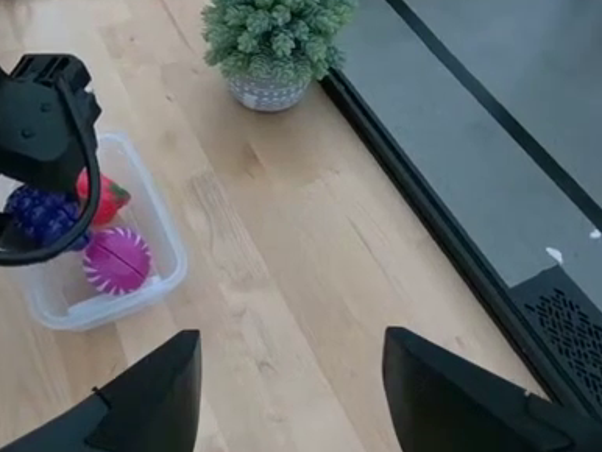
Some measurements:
- Would a rule saying the gripper must be to the right of the magenta ball, in the camera's view, be satisfied?
- Yes
- To grab the red strawberry @ (113, 197), should the gripper head right or left in the camera's view?
- Left
- Measuring the gap starting at the magenta ball and ending at the gripper, which direction would the ruler point, from the camera's view, left or right?
- Right
- From the middle of the image, which direction, left or right, should a sideways sweep go so that it reaches the border having never met the red strawberry @ (113, 197)?
- Right
